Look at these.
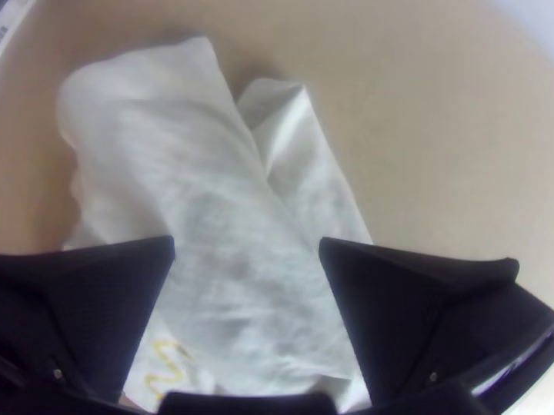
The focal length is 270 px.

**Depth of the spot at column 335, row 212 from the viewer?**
I'd estimate 14.5 centimetres.

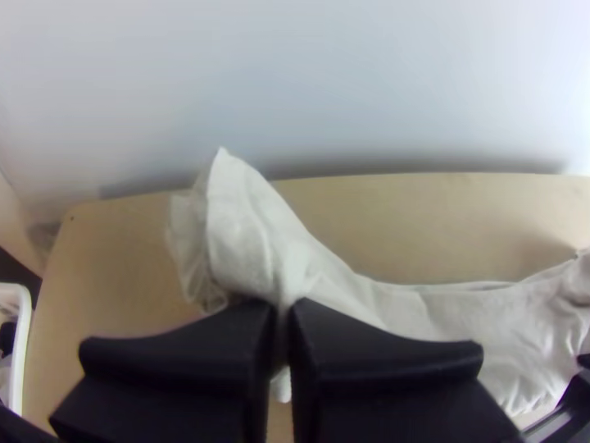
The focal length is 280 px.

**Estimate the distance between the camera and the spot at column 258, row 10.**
26.6 centimetres, roughly.

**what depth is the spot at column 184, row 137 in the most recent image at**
I'd estimate 41.1 centimetres.

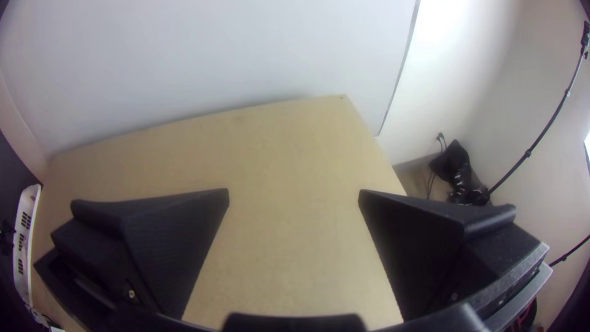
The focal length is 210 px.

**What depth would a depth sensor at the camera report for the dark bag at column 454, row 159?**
About 124.7 centimetres from the camera.

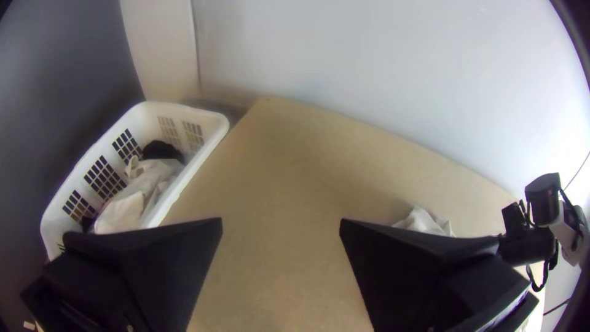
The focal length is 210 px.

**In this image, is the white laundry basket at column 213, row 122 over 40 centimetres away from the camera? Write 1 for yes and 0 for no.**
1

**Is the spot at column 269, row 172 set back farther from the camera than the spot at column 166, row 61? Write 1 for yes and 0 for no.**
0

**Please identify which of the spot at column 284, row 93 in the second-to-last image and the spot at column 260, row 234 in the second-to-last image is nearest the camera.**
It's the spot at column 260, row 234 in the second-to-last image.

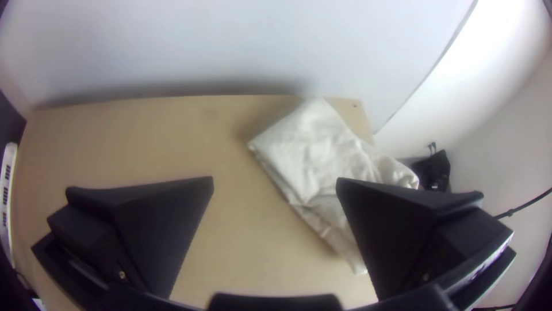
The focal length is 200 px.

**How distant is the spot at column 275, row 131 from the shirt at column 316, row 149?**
6.9 centimetres

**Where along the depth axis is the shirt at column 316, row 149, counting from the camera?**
It's about 29.1 centimetres away.

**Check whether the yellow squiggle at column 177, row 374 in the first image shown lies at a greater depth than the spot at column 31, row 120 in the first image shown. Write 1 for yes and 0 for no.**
0

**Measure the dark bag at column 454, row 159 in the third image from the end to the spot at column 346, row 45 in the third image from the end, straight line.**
It comes to 128.2 centimetres.

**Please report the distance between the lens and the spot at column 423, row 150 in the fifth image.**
Maybe 106.2 centimetres.

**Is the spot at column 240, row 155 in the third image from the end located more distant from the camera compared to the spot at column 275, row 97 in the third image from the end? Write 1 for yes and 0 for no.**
0

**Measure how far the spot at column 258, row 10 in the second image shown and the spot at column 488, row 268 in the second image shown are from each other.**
Somewhere around 39.8 centimetres.

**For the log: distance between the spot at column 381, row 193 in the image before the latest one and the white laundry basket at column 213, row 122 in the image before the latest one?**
About 42.7 centimetres apart.

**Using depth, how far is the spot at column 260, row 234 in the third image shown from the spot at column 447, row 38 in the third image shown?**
Close to 96.3 centimetres.

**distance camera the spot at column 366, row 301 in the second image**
Close to 24.6 centimetres.

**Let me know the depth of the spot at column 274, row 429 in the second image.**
Depth: 19.0 centimetres.

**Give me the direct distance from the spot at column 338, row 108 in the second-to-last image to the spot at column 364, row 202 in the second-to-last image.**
That's roughly 37.5 centimetres.

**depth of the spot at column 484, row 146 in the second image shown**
It's 44.2 centimetres away.

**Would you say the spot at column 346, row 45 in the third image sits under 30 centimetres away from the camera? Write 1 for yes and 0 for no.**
0

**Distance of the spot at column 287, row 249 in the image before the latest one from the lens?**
Its depth is about 31.9 centimetres.

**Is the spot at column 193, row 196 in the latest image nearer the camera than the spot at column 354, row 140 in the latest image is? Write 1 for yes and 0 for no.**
1

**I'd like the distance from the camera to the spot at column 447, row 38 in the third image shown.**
Approximately 63.5 centimetres.

